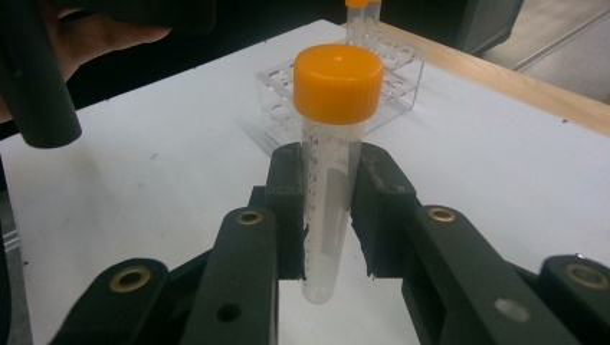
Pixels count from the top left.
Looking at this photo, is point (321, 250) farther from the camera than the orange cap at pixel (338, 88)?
yes
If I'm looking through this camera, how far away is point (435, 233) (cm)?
It's about 6.7 centimetres away.
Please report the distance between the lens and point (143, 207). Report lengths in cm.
Around 28.5 centimetres.
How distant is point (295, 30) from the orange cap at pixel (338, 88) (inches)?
The distance is about 20.7 inches.
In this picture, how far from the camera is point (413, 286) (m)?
Point (413, 286) sits about 0.075 metres away.
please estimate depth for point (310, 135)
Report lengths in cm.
Its depth is about 7.1 centimetres.
